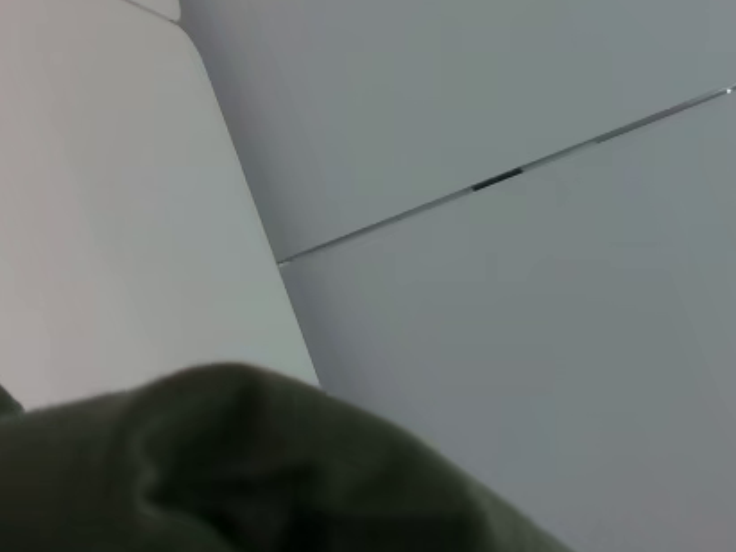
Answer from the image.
Input: Estimate the camera's range to pixel x=305, y=271.
[A] 131.6 cm
[B] 194.9 cm
[C] 88.9 cm
[D] 60.1 cm
Output: C
Input: Checking: how far is pixel x=652, y=407 from pixel x=362, y=266?
[A] 17.4 cm
[B] 36.5 cm
[C] 25.2 cm
Output: C
Input: I'd like the distance from the camera to pixel x=221, y=212.
[A] 45.8 cm
[B] 79.4 cm
Output: B
Input: Find the depth of pixel x=205, y=40.
[A] 89.8 cm
[B] 140.0 cm
Output: A
Input: Has pixel x=652, y=407 got more than 60 cm of space between it and the camera?
[A] Yes
[B] No
Output: A
Input: Can you tell if pixel x=575, y=542 is more than 200 cm away from the camera?
[A] No
[B] Yes
Output: A
Input: How far is pixel x=221, y=212 away from pixel x=722, y=54?
[A] 38.6 cm
[B] 27.3 cm
Output: A
Input: Camera-to-pixel x=362, y=266 range?
[A] 42.3 cm
[B] 87.8 cm
Output: B
